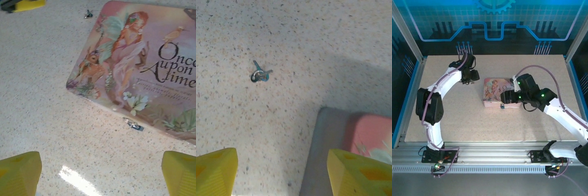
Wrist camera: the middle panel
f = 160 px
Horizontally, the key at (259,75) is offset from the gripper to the left.
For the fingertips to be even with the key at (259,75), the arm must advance 5.0 inches.
